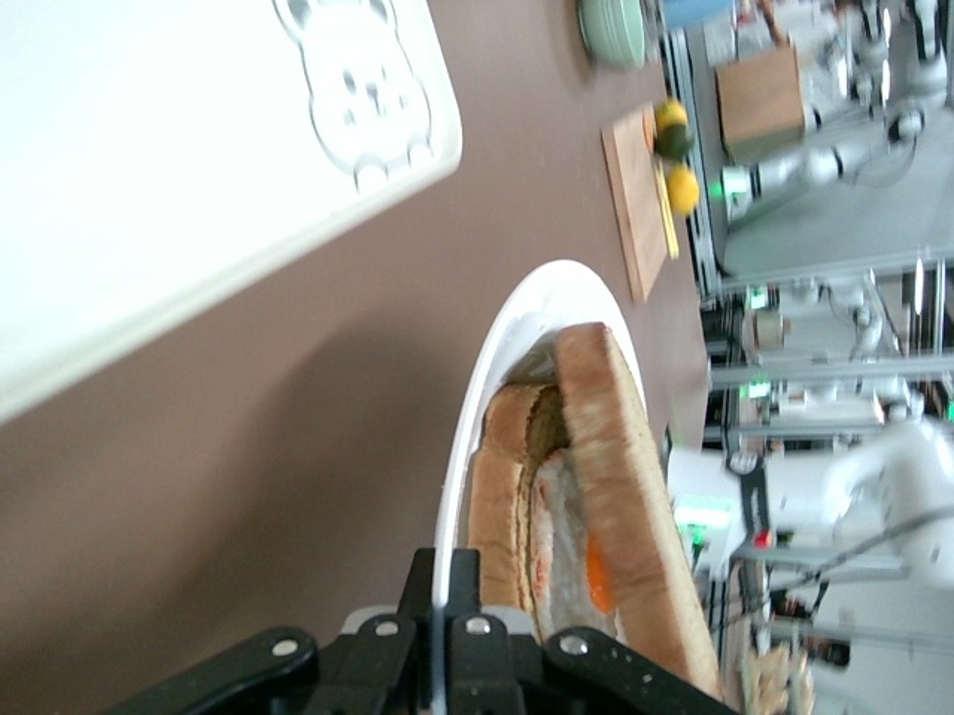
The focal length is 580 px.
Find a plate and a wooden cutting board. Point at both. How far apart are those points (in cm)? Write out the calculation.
Plate: pixel (561, 297), depth ~ 22.0 cm
Wooden cutting board: pixel (644, 216), depth ~ 87.1 cm
Difference across the image ~ 29.3 cm
Depth difference = 87.1 - 22.0 = 65.1 cm
Distance = sqrt(difference across the image**2 + depth difference**2) = sqrt(29.3**2 + 65.1**2) = 71.4 cm
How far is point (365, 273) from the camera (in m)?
0.301
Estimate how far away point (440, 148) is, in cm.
37.6
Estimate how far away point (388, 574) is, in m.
0.294
